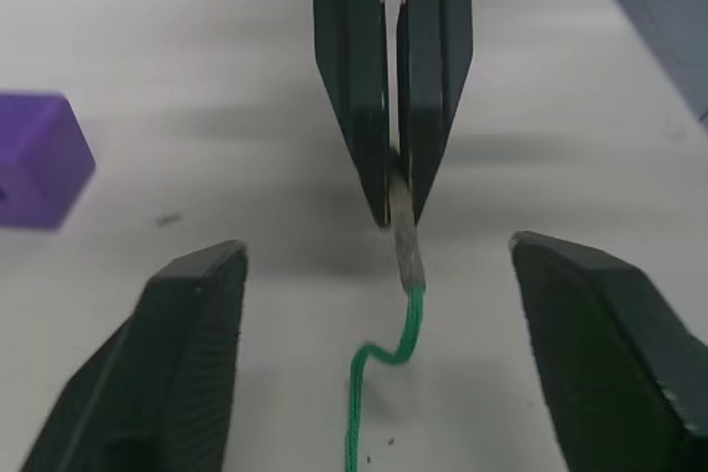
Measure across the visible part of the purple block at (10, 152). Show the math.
Physical size ≈ 3.9 cm
Endpoints: (10, 91), (10, 227)
Apparent size = 227 - 91 = 136 px
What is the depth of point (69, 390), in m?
0.064
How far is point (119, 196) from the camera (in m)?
0.179
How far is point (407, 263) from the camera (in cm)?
12.1
